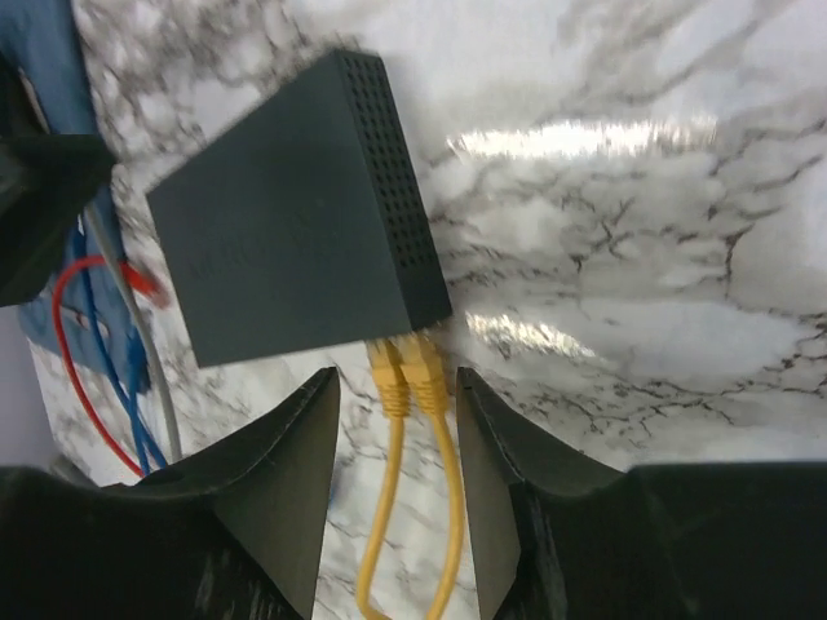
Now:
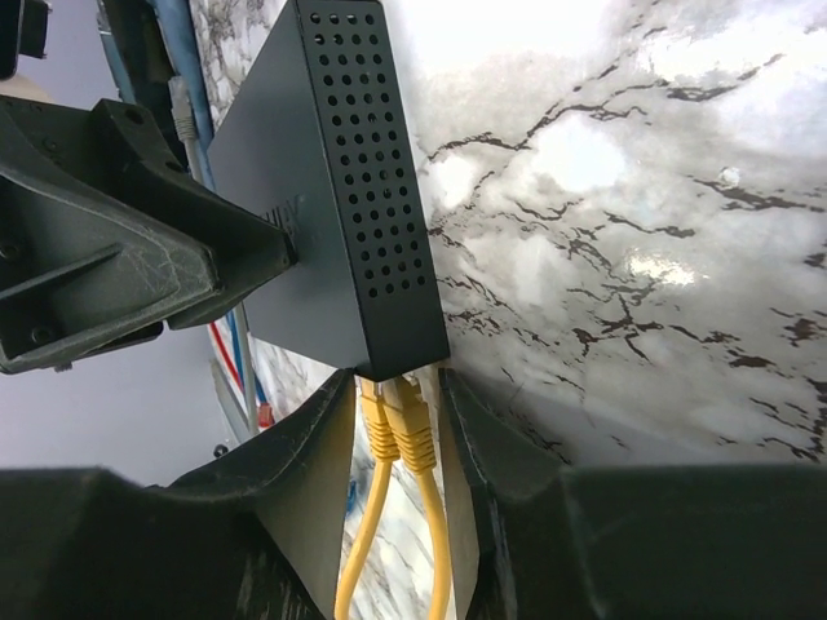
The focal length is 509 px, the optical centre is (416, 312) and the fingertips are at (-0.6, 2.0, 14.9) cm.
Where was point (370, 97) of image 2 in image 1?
[384, 122]
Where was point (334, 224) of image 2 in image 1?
[369, 214]
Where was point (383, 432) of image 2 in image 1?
[398, 392]
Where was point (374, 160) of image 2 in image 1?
[392, 166]
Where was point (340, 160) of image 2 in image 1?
[373, 165]
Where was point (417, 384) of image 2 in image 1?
[432, 342]
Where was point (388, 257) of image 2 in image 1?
[408, 238]
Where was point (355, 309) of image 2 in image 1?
[392, 274]
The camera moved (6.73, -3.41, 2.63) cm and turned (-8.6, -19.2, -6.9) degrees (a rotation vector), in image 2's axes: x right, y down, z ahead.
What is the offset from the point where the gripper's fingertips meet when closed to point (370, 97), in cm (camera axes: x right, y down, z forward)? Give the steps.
In image 1: (384, 122)
Lens distortion: small
With the camera's turn undone = (384, 122) rotated by (8.6, 19.2, 6.9) degrees = (594, 25)
Disparity in x = 594 - 370 = 224 px
Pixels from centre = 594 - 416 = 178 px
Depth = (focal length * move right - pixels from centre * move ahead) / disparity = (509 * 6.73 - 178 * 2.63) / 224 = (3425.57 - 468.14) / 224 = 2957.43 / 224 = 13.2 cm
Right of the camera = (x - centre x) * depth / focal length = (370 - 416) * 13.2 / 509 = -1.2 cm
Down from the camera = (y - centre y) * depth / focal length = (97 - 312) * 13.2 / 509 = -5.6 cm
From the fingertips = (right, down, depth) - fingertips = (-1.2, -5.6, 13.2) - (-0.6, 2.0, 14.9) = (-0.6, -7.6, -1.7) cm
Between the fingers? no
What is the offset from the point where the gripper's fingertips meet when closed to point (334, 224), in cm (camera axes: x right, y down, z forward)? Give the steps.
In image 1: (369, 214)
Lens distortion: small
With the camera's turn undone = (369, 214) rotated by (8.6, 19.2, 6.9) degrees = (562, 132)
Disparity in x = 562 - 334 = 228 px
Pixels from centre = 562 - 416 = 146 px
Depth = (focal length * move right - pixels from centre * move ahead) / disparity = (509 * 6.73 - 146 * 2.63) / 228 = (3425.57 - 383.98) / 228 = 3041.59 / 228 = 13.3 cm
Right of the camera = (x - centre x) * depth / focal length = (334 - 416) * 13.3 / 509 = -2.1 cm
Down from the camera = (y - centre y) * depth / focal length = (224 - 312) * 13.3 / 509 = -2.3 cm
From the fingertips = (right, down, depth) - fingertips = (-2.1, -2.3, 13.3) - (-0.6, 2.0, 14.9) = (-1.5, -4.3, -1.6) cm
Between the fingers? no
